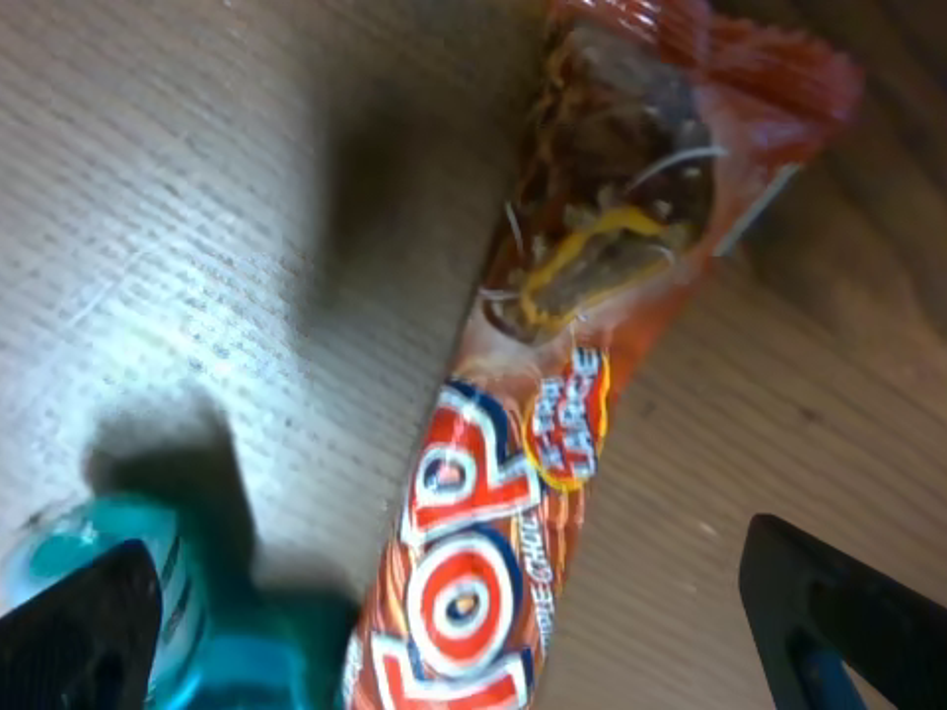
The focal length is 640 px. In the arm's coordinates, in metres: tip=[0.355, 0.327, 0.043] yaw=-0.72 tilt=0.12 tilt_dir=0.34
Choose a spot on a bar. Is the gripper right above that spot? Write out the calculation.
Bar: pixel (559, 454)
Where the gripper would land: (425, 492)
Gap right in the image ≈ 0.027 m
Gap up in the image ≈ 0.005 m
Image right, in the arm's axes = (cos(yaw), sin(yaw)) = (cos(-0.72), sin(-0.72)) = (0.752, -0.659)
Image up, in the arm's axes = (-sin(yaw), cos(yaw)) = (0.659, 0.752)
Move = gap right · image right + gap up · image up = 0.027 · (0.752, -0.659) + 0.005 · (0.659, 0.752) = (0.024, -0.014) m
Goal = tip + move = (0.355, 0.327) + (0.024, -0.014) = (0.379, 0.313) m
Length of the move = √(0.024² + (-0.014)²) = 0.028 m
Lined up (within 0.02 m)? 0.028 ≥ 0.02, so no
